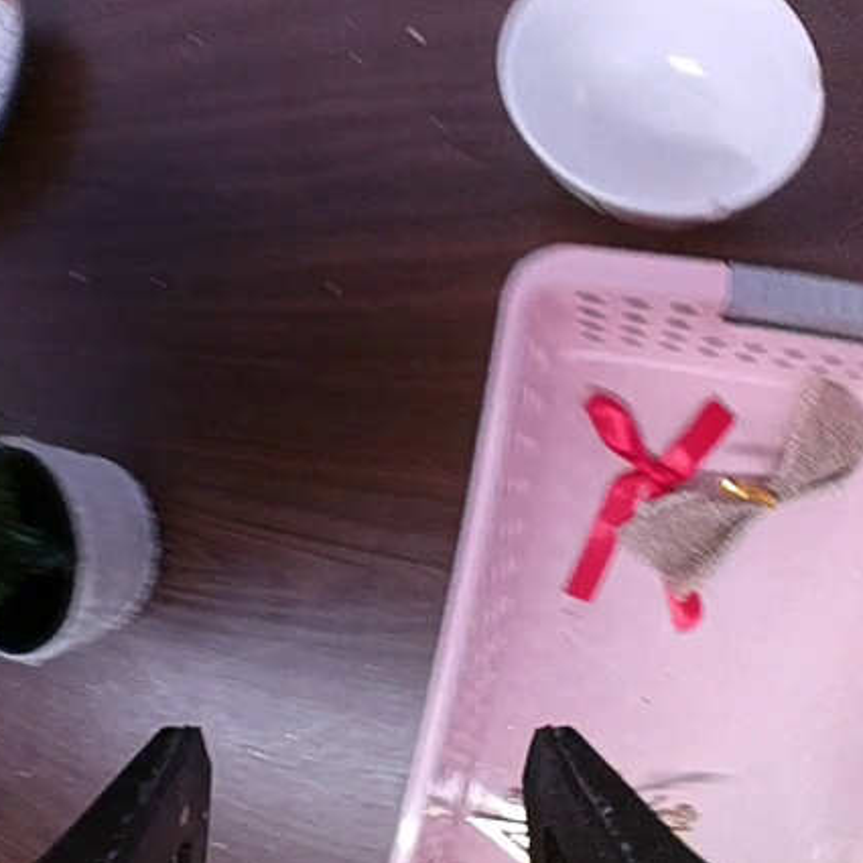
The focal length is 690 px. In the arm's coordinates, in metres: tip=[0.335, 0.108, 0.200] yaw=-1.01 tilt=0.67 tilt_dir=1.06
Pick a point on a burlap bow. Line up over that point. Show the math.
Burlap bow: at (685, 530)
Where the gripper would land: (528, 605)
Gap right in the image ≈ 0.063 m
Gap up in the image ≈ 0.027 m
Image right, in the arm's axes = (cos(yaw), sin(yaw)) = (cos(-1.01), sin(-1.01)) = (0.532, -0.847)
Image up, in the arm's axes = (-sin(yaw), cos(yaw)) = (0.847, 0.532)
Move = gap right × image right + gap up × image up = 0.063 × (0.532, -0.847) + 0.027 × (0.847, 0.532) = (0.056, -0.039) m
Goal = tip + move = (0.335, 0.108) + (0.056, -0.039) = (0.391, 0.069) m
Length of the move = √(0.056² + (-0.039)²) = 0.068 m
Lined up before moving (within 0.02 m)? 0.068 ≥ 0.02, so no
